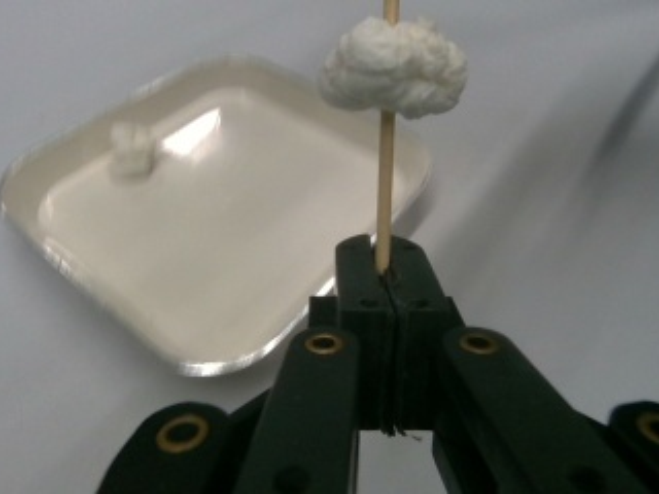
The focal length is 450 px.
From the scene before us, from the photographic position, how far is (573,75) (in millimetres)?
293

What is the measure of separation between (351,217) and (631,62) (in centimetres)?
24.9

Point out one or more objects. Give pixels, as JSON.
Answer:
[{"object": "thin wooden skewer", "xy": [384, 196]}, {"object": "white tray", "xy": [204, 357]}, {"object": "white marshmallow", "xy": [392, 68]}]

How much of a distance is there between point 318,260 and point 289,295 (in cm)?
2.1

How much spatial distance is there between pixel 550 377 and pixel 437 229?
78 mm

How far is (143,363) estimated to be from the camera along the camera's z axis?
16.3cm

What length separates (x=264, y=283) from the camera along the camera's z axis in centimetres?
18.4

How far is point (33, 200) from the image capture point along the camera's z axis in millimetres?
202

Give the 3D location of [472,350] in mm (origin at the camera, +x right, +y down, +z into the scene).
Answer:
(21, 16, 67)

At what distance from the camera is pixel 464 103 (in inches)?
10.60

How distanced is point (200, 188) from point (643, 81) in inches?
11.43

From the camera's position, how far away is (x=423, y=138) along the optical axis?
0.248 meters

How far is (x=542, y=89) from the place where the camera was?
0.924ft

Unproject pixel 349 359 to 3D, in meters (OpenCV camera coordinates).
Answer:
(0.003, 0.017, 0.068)

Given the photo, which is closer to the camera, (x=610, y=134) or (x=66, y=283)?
(x=66, y=283)

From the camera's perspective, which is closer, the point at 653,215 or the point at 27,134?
the point at 653,215

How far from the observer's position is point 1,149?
0.231 metres

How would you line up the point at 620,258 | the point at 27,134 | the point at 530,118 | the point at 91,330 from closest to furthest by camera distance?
1. the point at 91,330
2. the point at 620,258
3. the point at 27,134
4. the point at 530,118
